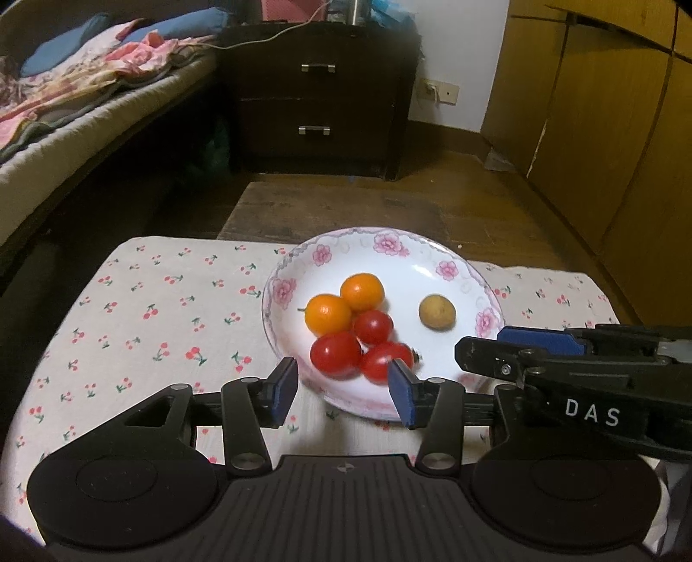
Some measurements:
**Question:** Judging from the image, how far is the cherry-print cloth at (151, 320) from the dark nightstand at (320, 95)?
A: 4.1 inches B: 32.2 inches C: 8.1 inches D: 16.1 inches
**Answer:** B

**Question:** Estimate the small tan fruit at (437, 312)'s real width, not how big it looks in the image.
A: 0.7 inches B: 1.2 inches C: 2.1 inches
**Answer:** B

